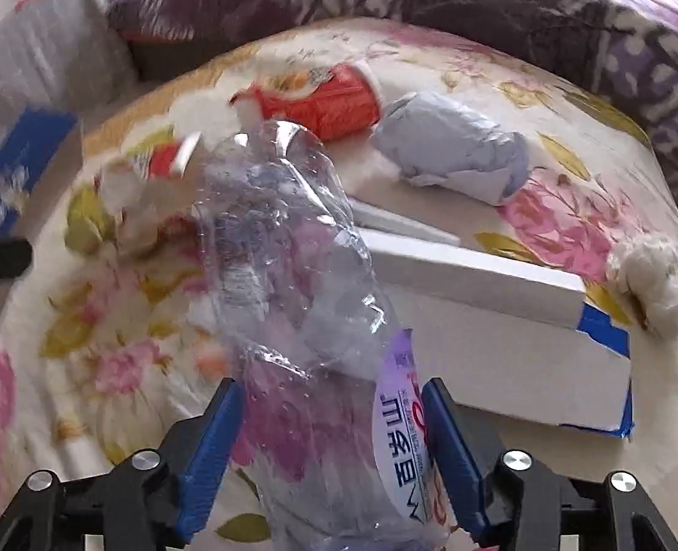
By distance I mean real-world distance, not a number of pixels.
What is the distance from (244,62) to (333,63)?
12.6cm

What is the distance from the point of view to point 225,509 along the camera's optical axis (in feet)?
0.437

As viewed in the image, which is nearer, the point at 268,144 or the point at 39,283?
the point at 268,144

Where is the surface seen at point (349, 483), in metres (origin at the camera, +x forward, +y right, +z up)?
(0.086, 0.003, -0.052)

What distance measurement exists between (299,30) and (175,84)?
18.6 cm

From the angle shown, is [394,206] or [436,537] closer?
[436,537]

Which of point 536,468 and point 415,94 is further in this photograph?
point 415,94

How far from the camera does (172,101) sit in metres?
0.360

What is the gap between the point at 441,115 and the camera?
0.650 ft

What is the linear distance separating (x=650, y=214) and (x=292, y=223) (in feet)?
0.835

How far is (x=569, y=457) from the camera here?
127mm

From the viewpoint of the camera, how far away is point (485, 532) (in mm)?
59

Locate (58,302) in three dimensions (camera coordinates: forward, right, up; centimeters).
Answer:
(21.2, -19.4, -1.7)

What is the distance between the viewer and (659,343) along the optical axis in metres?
0.146

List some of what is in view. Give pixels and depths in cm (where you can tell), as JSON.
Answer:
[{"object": "clear plastic bottle", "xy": [296, 322]}, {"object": "flat white box", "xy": [494, 322], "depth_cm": 13.7}, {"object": "fluffy white wad", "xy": [654, 278], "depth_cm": 14.1}]

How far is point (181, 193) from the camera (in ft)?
0.616

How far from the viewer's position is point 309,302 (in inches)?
4.34

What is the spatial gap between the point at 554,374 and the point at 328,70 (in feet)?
0.778
